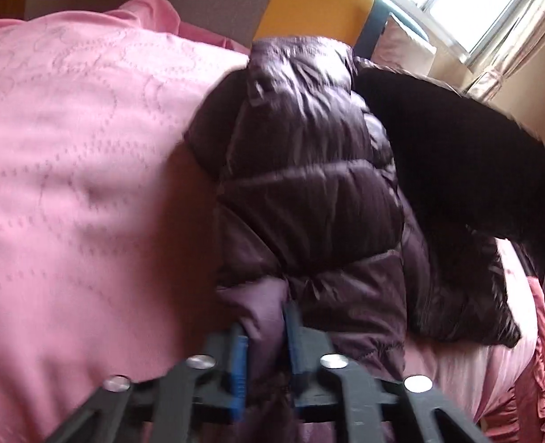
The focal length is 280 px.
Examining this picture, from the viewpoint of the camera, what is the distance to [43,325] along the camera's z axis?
88 mm

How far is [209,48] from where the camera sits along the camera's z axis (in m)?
0.350

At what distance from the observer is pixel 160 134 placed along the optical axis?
19.7cm

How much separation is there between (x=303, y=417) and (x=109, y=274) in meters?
0.112

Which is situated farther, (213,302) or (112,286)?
(213,302)

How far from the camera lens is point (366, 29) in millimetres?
833

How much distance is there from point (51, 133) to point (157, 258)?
13.6 cm

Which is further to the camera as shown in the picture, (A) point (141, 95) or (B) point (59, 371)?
(A) point (141, 95)

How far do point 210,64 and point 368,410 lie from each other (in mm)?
375

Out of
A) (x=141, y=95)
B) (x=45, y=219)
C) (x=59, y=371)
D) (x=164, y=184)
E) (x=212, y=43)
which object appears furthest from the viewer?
(x=212, y=43)

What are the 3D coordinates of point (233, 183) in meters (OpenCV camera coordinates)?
(-0.019, -0.018, 0.130)

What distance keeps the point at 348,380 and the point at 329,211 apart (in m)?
0.080

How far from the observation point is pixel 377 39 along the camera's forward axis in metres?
0.840

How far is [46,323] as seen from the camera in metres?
0.089

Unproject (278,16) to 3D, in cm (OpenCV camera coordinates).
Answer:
(2.3, -71.8, 76.4)

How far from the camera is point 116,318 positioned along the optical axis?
0.361 ft

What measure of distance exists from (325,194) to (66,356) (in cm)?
14.4

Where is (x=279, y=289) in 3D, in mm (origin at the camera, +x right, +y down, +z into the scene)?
(3, 29, 116)

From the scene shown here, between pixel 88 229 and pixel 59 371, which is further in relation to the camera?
pixel 88 229

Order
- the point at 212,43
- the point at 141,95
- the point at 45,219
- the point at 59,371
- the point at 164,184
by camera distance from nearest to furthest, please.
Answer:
the point at 59,371, the point at 45,219, the point at 164,184, the point at 141,95, the point at 212,43

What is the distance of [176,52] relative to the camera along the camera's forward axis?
0.298 m

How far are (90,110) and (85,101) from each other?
1.7 cm

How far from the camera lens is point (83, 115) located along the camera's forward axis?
6.76 inches
